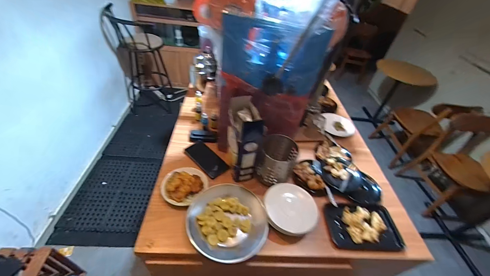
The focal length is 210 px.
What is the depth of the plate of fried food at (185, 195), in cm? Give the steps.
Opposite edges: (160, 187), (208, 186)
Real size ≈ 14.3 cm
Apparent size = √((208 - 160)² + (187 - 186)²) = 48 px
Distance from the camera = focal length · real size / apparent size = 210 · 14.3 / 48 = 62.6 cm
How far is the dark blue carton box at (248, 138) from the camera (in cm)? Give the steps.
Opposite edges: (246, 96), (246, 180)
Real size ≈ 25.8 cm
Apparent size = 180 - 96 = 84 px
Distance from the camera = focal length · real size / apparent size = 210 · 25.8 / 84 = 64.5 cm
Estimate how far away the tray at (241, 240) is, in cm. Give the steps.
Opposite edges: (185, 225), (269, 226)
Real size ≈ 23.4 cm
Apparent size = √((269 - 185)² + (226 - 225)²) = 84 px
Distance from the camera = focal length · real size / apparent size = 210 · 23.4 / 84 = 58.5 cm
